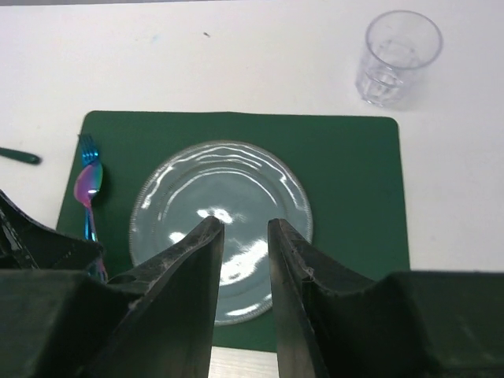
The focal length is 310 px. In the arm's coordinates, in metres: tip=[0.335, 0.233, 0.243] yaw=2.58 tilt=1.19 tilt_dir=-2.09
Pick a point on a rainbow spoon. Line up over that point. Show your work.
Rainbow spoon: at (88, 183)
Spot straight below the gripper: (266, 262)
Error right in the picture: about -0.232 m
Error up in the picture: about 0.100 m
Picture right, in the arm's axes = (cos(yaw), sin(yaw)) = (cos(2.58), sin(2.58)) = (-0.846, 0.533)
Picture up, in the arm's axes = (-sin(yaw), cos(yaw)) = (-0.533, -0.846)
Move = error right * picture right + error up * picture up = -0.232 * (-0.846, 0.533) + 0.100 * (-0.533, -0.846) = (0.143, -0.208) m
Target = tip + move = (0.335, 0.233) + (0.143, -0.208) = (0.478, 0.025) m
Distance to move = sqrt(0.143^2 + (-0.208)^2) = 0.252 m
Lined up already (within 0.02 m)? 0.252 >= 0.02, so no
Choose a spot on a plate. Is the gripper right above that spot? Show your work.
Plate: at (233, 181)
Spot straight below the gripper: (266, 262)
Error right in the picture: about -0.041 m
Error up in the picture: about 0.101 m
Picture right, in the arm's axes = (cos(yaw), sin(yaw)) = (cos(2.58), sin(2.58)) = (-0.846, 0.533)
Picture up, in the arm's axes = (-sin(yaw), cos(yaw)) = (-0.533, -0.846)
Move = error right * picture right + error up * picture up = -0.041 * (-0.846, 0.533) + 0.101 * (-0.533, -0.846) = (-0.019, -0.107) m
Target = tip + move = (0.335, 0.233) + (-0.019, -0.107) = (0.316, 0.126) m
Distance to move = sqrt((-0.019)^2 + (-0.107)^2) = 0.109 m
Lined up (within 0.02 m)? 0.109 >= 0.02, so no
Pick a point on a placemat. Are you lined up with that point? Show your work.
Placemat: at (343, 159)
Spot straight below the gripper: (266, 262)
Error right in the picture: about 0.102 m
Error up in the picture: about 0.131 m
Picture right, in the arm's axes = (cos(yaw), sin(yaw)) = (cos(2.58), sin(2.58)) = (-0.846, 0.533)
Picture up, in the arm's axes = (-sin(yaw), cos(yaw)) = (-0.533, -0.846)
Move = error right * picture right + error up * picture up = 0.102 * (-0.846, 0.533) + 0.131 * (-0.533, -0.846) = (-0.156, -0.056) m
Target = tip + move = (0.335, 0.233) + (-0.156, -0.056) = (0.179, 0.177) m
Distance to move = sqrt((-0.156)^2 + (-0.056)^2) = 0.166 m
Lined up (within 0.02 m)? 0.166 >= 0.02, so no
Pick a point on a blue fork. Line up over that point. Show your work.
Blue fork: at (90, 153)
Spot straight below the gripper: (266, 262)
Error right in the picture: about -0.244 m
Error up in the picture: about 0.146 m
Picture right, in the arm's axes = (cos(yaw), sin(yaw)) = (cos(2.58), sin(2.58)) = (-0.846, 0.533)
Picture up, in the arm's axes = (-sin(yaw), cos(yaw)) = (-0.533, -0.846)
Move = error right * picture right + error up * picture up = -0.244 * (-0.846, 0.533) + 0.146 * (-0.533, -0.846) = (0.129, -0.254) m
Target = tip + move = (0.335, 0.233) + (0.129, -0.254) = (0.464, -0.021) m
Distance to move = sqrt(0.129^2 + (-0.254)^2) = 0.285 m
Lined up already (within 0.02 m)? 0.285 >= 0.02, so no
